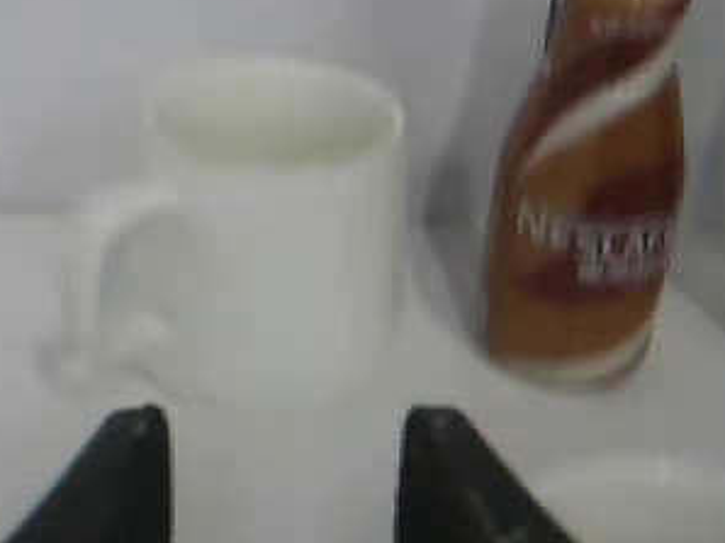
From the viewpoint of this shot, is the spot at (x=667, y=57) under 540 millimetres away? yes
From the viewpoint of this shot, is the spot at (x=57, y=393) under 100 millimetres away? no
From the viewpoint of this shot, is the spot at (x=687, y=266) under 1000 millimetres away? yes
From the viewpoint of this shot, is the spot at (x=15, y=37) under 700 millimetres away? yes
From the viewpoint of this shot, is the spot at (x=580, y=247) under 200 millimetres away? no
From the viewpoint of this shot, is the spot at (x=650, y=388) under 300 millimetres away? no
